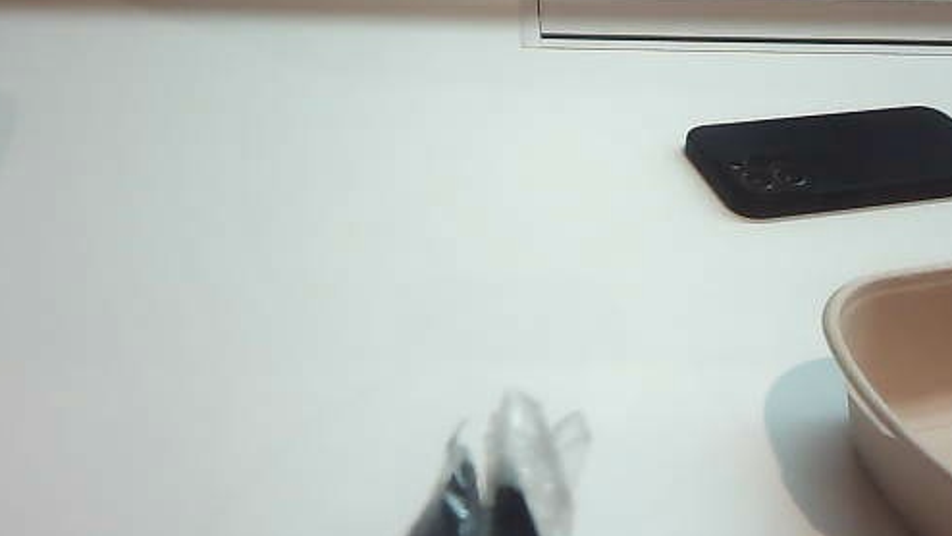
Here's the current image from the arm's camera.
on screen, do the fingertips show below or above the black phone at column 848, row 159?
The fingertips appear below the black phone at column 848, row 159 in the picture.

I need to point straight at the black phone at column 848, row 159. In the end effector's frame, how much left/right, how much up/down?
To center the black phone at column 848, row 159 on the tool axis, the gripper moves 158mm to the right and 154mm down.

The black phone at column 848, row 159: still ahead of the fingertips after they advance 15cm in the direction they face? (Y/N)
Y

